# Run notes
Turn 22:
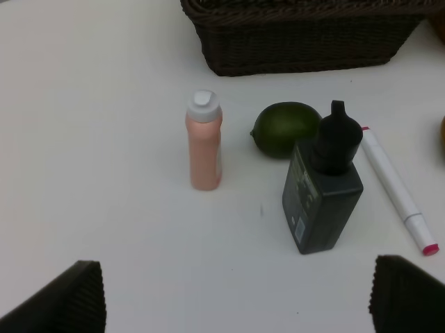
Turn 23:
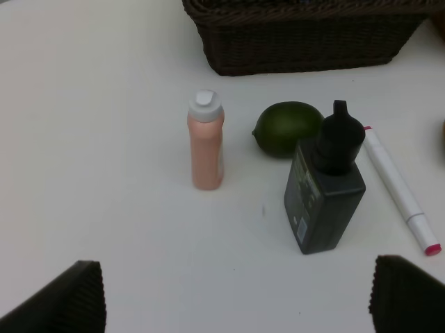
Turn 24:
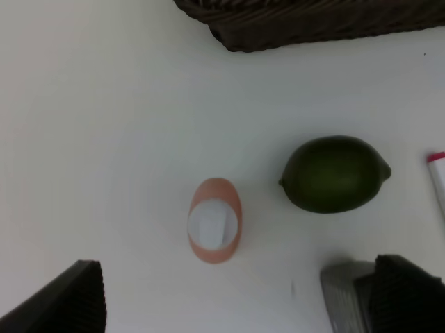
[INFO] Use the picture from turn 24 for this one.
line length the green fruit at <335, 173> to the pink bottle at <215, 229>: 11.0 centimeters
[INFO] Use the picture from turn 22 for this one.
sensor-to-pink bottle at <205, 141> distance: 37.1 centimeters
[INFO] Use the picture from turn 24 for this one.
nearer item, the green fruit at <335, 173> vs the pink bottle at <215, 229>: The pink bottle
